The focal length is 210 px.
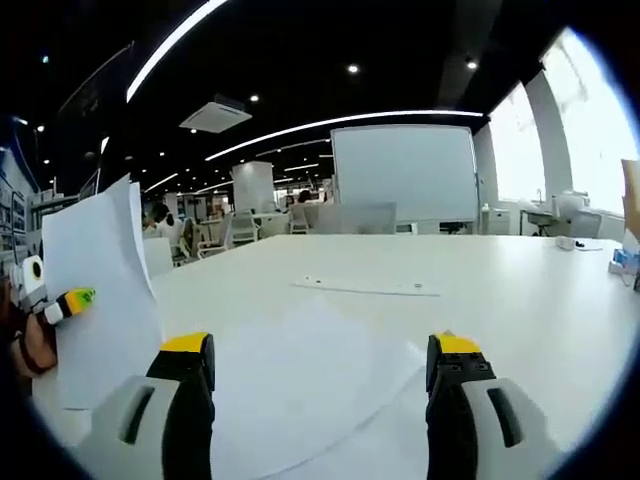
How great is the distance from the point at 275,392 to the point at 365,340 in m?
0.12

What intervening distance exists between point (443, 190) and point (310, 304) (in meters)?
1.12

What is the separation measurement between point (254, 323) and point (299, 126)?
4487 millimetres

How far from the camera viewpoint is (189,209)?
4641mm

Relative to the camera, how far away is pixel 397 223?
1.18m

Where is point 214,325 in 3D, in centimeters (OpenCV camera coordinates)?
(-16.4, 12.7, 27.9)

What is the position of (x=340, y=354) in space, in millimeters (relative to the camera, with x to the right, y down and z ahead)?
(23, 125, 213)

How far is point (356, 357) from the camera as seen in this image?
0.672 feet

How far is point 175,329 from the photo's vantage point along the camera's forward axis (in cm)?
25.7

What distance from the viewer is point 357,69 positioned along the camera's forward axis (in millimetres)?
2092

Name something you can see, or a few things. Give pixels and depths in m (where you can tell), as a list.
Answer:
- whiteboard [404, 172]: 1.110 m
- flat sheet [299, 370]: 0.192 m
- held papers [100, 290]
- white worktop [450, 300]: 0.292 m

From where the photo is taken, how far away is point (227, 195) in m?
4.73

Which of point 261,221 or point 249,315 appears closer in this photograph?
point 249,315

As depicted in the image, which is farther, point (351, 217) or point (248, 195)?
point (248, 195)

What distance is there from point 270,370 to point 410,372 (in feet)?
0.47

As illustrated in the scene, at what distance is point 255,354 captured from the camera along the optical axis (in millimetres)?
217

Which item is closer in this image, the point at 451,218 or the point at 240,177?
the point at 451,218

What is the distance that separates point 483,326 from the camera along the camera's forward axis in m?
0.20
